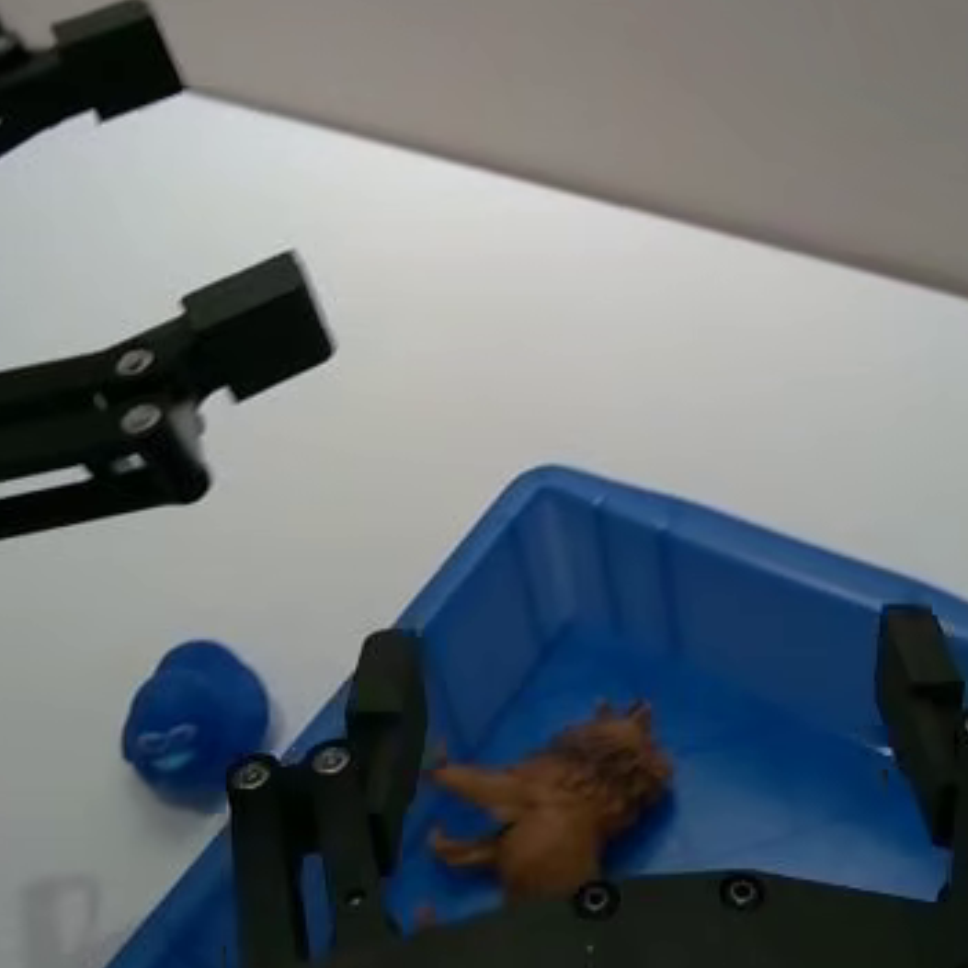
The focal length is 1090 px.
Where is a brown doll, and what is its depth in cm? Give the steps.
Pixel: (552, 790)
Edge pixels: (436, 855), (669, 768)
Size in the image = √((669 − 436)² + (855 − 768)²) = 249 px
True size ≈ 7.3 cm
Depth = focal length × true size / size in the image = 1090 × 7.3 / 249 = 32.0 cm
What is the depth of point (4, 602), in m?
0.42
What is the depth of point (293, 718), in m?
0.38
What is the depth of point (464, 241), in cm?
57.9
